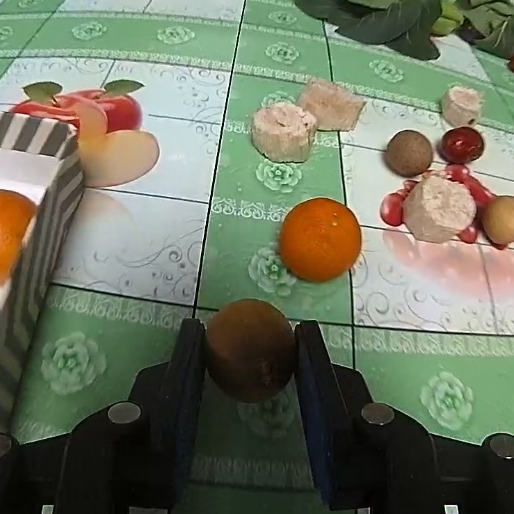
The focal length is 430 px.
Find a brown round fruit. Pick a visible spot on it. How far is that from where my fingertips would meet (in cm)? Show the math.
Where the fingertips would meet: at (247, 344), depth ≈ 13.1 cm
Brown round fruit: at (250, 338), depth ≈ 10.8 cm
Forward = object depth - fingertip depth = 10.8 - 13.1 = -2.3 cm
Right of the fingertips ≈ 0.1 cm
Down from the fingertips ≈ -0.8 cm
Total distance = sqrt(forward^2 + right^2 + down^2) = sqrt((-2.3)^2 + 0.1^2 + (-0.8)^2) = 2.4 cm
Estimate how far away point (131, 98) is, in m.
0.206
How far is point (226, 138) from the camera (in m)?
0.197
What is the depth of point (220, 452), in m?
0.121
